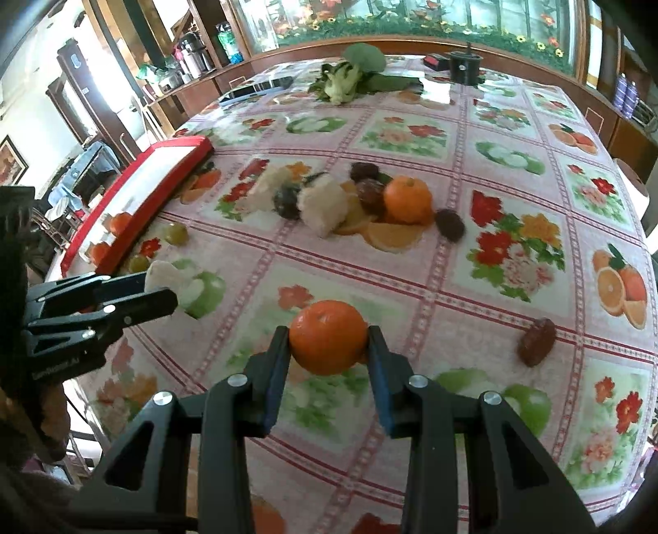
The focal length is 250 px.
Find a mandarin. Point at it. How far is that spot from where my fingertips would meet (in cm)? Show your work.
Where the fingertips would meet: at (328, 340), depth: about 12.9 cm
Mandarin: at (328, 337), depth: about 9.8 cm
Ahead = object depth - fingertip depth = 9.8 - 12.9 = -3.1 cm
Right of the fingertips: about 0.0 cm
Down from the fingertips: about -1.0 cm
Straight-line distance = sqrt(ahead^2 + right^2 + down^2) = sqrt((-3.1)^2 + 0.0^2 + (-1.0)^2) = 3.3 cm
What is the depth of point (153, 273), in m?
0.144
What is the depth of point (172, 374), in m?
0.151
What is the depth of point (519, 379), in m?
0.106
